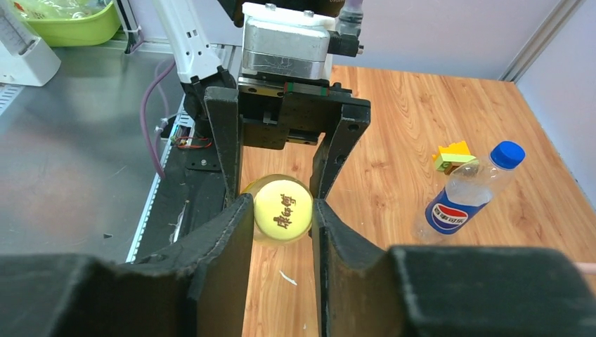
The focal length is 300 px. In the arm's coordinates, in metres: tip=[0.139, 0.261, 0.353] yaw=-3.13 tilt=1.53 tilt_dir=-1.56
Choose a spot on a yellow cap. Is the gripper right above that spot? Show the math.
Yellow cap: at (282, 199)
Where the gripper would land: (282, 203)
Error right in the image ≈ 0.000 m
Error up in the image ≈ 0.000 m
Image right, in the arm's axes = (cos(yaw), sin(yaw)) = (cos(-3.13), sin(-3.13)) = (-1.000, -0.012)
Image up, in the arm's axes = (-sin(yaw), cos(yaw)) = (0.012, -1.000)
Move = error right · image right + error up · image up = 0.000 · (-1.000, -0.012) + 0.000 · (0.012, -1.000) = (0.000, 0.000) m
Target = tip + move = (0.139, 0.261) + (0.000, 0.000) = (0.139, 0.261) m
Length of the move = √(0.000² + 0.000²) = 0.000 m
Lined up (within 0.02 m)? 0.000 < 0.02, so yes
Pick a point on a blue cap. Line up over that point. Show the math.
Blue cap: at (507, 154)
Where the gripper would land: (282, 203)
Error right in the image ≈ 0.260 m
Error up in the image ≈ 0.142 m
Image right, in the arm's axes = (cos(yaw), sin(yaw)) = (cos(-3.13), sin(-3.13)) = (-1.000, -0.012)
Image up, in the arm's axes = (-sin(yaw), cos(yaw)) = (0.012, -1.000)
Move = error right · image right + error up · image up = 0.260 · (-1.000, -0.012) + 0.142 · (0.012, -1.000) = (-0.258, -0.145) m
Target = tip + move = (0.139, 0.261) + (-0.258, -0.145) = (-0.119, 0.116) m
Length of the move = √((-0.258)² + (-0.145)²) = 0.296 m
Lined up to begin with (within 0.02 m)? 0.296 ≥ 0.02, so no
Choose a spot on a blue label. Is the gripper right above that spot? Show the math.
Blue label: at (448, 214)
Where the gripper would land: (282, 203)
Error right in the image ≈ 0.248 m
Error up in the image ≈ 0.128 m, after correcting for the viewing angle (in raw pixels, the point is below the landing spot)
Image right, in the arm's axes = (cos(yaw), sin(yaw)) = (cos(-3.13), sin(-3.13)) = (-1.000, -0.012)
Image up, in the arm's axes = (-sin(yaw), cos(yaw)) = (0.012, -1.000)
Move = error right · image right + error up · image up = 0.248 · (-1.000, -0.012) + 0.128 · (0.012, -1.000) = (-0.246, -0.131) m
Target = tip + move = (0.139, 0.261) + (-0.246, -0.131) = (-0.107, 0.130) m
Length of the move = √((-0.246)² + (-0.131)²) = 0.279 m
Lined up (within 0.02 m)? 0.279 ≥ 0.02, so no
